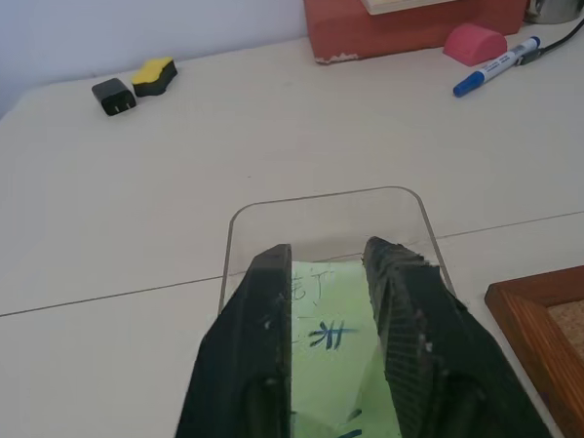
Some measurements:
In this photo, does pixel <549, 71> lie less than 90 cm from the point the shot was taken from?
yep

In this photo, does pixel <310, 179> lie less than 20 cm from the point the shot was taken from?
nope

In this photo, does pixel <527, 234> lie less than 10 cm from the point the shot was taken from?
nope

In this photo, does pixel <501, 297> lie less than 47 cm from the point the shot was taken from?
yep

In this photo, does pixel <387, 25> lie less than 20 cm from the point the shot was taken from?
nope

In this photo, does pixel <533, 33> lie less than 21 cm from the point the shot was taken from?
nope

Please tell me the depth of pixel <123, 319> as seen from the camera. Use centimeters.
23.9 cm

